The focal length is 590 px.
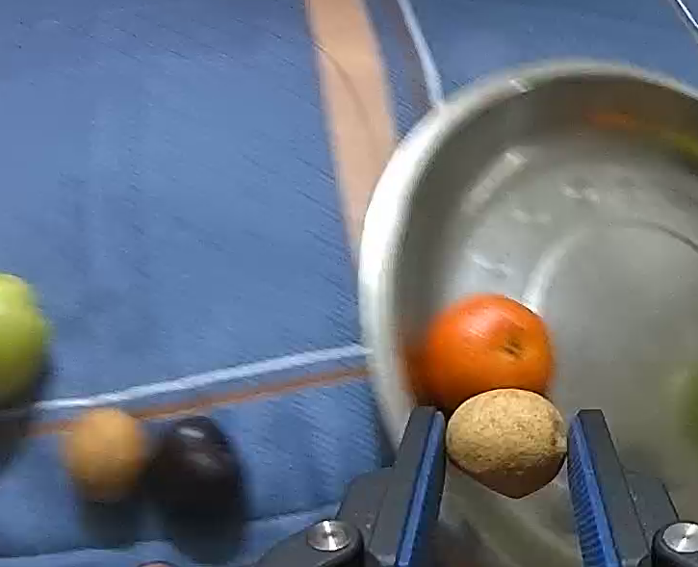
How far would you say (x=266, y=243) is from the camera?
7.89 inches

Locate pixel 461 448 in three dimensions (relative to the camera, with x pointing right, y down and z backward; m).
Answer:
(0.022, 0.034, -0.118)

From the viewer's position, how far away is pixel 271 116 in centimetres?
22.0

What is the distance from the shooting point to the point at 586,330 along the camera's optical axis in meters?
0.204

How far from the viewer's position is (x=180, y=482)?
152 mm

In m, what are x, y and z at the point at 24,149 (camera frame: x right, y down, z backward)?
(-0.131, -0.049, -0.205)

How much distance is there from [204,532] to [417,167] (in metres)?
0.130

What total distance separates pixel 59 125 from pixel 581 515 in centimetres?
22.1

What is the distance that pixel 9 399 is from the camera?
158 millimetres

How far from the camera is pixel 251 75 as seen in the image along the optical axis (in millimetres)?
228

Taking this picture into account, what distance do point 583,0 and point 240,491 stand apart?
304mm

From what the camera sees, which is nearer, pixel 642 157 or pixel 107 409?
pixel 107 409

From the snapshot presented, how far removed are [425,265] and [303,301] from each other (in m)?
0.041

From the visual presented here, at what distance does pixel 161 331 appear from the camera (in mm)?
185

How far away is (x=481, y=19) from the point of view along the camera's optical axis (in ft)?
0.862

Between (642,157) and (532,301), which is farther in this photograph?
(642,157)

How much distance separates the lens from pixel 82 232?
0.194 meters

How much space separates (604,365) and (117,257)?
17.6 centimetres

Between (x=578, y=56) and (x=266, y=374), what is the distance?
215 millimetres

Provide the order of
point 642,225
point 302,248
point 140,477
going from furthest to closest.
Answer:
point 642,225 > point 302,248 > point 140,477

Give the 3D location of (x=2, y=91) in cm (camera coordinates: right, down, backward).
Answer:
(-15.5, -7.8, -21.5)

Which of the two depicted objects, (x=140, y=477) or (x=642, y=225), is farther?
(x=642, y=225)

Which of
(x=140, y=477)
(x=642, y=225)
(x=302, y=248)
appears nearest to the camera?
(x=140, y=477)
